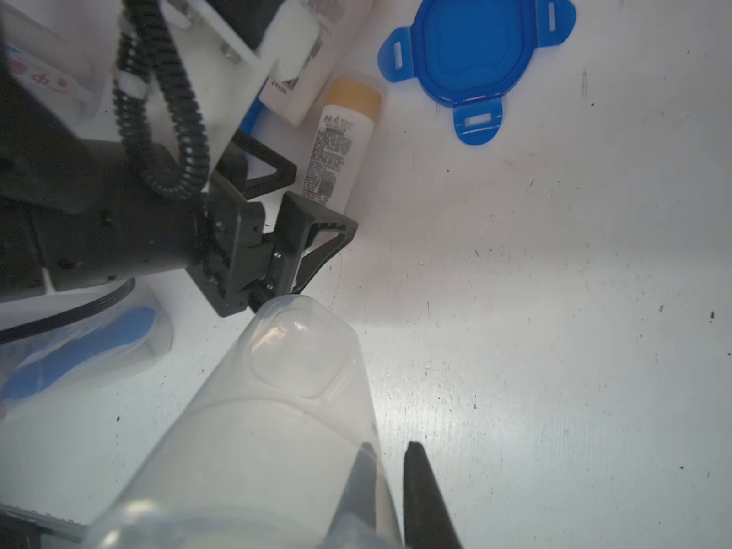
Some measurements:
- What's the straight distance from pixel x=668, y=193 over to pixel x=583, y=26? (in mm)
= 116
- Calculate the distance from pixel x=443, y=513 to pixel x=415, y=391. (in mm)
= 178
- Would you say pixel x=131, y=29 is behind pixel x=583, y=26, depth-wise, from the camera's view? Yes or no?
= No.
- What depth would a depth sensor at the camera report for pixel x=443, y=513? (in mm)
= 63
